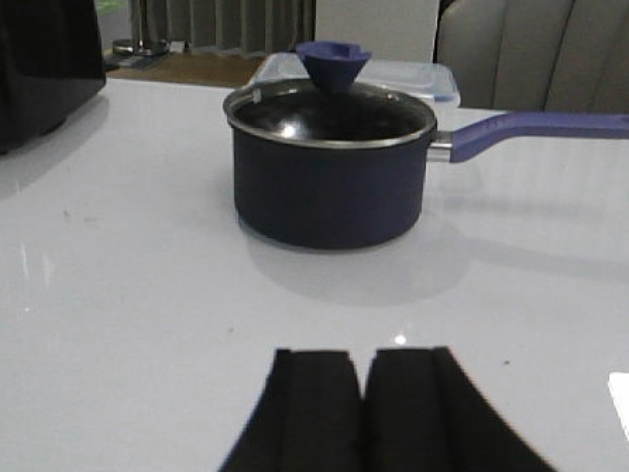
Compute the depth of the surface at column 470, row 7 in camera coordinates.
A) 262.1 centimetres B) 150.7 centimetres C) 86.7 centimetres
B) 150.7 centimetres
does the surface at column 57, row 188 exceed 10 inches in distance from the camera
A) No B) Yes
B) Yes
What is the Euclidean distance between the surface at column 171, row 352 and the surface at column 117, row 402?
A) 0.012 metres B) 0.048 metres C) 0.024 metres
B) 0.048 metres
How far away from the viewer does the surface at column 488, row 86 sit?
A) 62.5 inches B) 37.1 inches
A) 62.5 inches
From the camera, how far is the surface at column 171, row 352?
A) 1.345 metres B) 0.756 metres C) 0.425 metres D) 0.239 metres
C) 0.425 metres
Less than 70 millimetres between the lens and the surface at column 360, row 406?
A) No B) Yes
A) No
